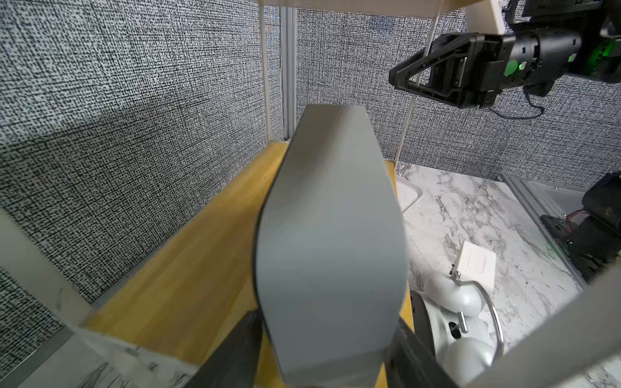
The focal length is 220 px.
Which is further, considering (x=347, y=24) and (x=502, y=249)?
(x=347, y=24)

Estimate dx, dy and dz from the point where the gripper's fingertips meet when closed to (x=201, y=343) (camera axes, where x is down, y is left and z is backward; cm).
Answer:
(2.9, 6.7, -3.0)

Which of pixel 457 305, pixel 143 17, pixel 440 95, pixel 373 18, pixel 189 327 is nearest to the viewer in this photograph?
pixel 189 327

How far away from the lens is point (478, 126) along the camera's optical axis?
2.111ft

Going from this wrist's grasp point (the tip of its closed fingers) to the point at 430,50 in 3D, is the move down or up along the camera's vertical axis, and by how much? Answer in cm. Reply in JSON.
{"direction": "up", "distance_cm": 20.4}

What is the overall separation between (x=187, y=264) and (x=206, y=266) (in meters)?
0.015

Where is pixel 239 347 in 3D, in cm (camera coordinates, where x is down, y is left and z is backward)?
(4.6, 2.6, -7.1)

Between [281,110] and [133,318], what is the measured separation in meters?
0.719

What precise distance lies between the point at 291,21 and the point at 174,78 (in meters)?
0.421

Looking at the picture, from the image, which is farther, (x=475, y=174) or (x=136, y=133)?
(x=475, y=174)

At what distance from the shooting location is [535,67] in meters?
0.244

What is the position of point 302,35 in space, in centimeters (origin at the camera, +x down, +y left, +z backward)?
(-45.9, 4.5, -65.6)

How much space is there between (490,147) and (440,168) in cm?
14.4

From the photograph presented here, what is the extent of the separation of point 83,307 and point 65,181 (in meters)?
0.236

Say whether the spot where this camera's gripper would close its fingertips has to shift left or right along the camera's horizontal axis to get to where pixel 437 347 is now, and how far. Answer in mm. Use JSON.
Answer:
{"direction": "right", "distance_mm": 97}

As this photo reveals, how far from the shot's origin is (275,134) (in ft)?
2.487

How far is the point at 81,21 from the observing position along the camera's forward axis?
0.255 meters

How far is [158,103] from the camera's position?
359mm

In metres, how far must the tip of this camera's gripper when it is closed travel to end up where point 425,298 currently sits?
0.163

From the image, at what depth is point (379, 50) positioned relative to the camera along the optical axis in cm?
62.0

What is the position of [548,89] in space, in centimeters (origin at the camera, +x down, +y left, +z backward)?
(-12.9, -29.0, -27.3)

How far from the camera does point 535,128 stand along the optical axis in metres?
0.606

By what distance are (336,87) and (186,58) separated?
44.2 cm

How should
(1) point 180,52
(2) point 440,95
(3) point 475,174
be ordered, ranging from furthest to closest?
(3) point 475,174
(1) point 180,52
(2) point 440,95

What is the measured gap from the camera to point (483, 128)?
64.4cm

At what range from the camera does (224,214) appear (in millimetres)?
214
